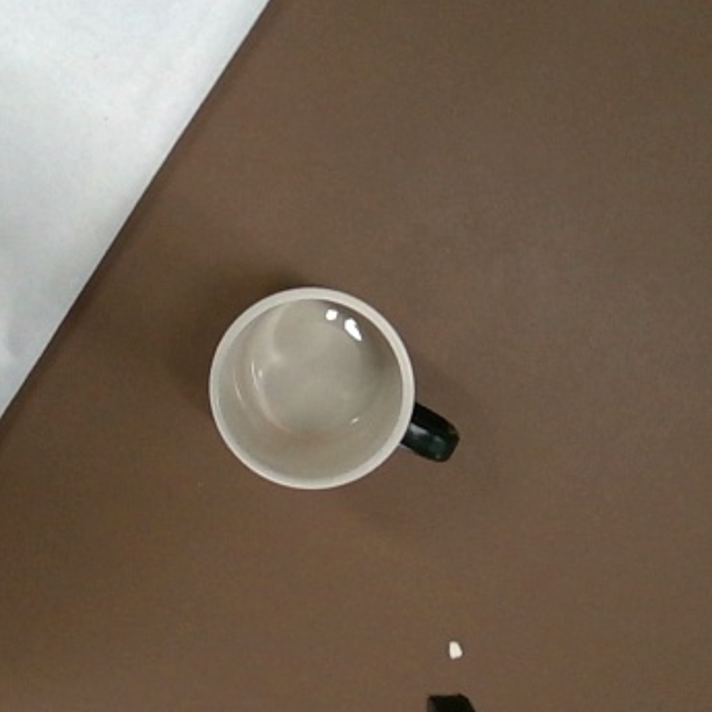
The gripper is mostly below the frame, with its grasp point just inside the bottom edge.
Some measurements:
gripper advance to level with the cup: 29.8 cm
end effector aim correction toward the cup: right 5.1 cm, up 4.6 cm
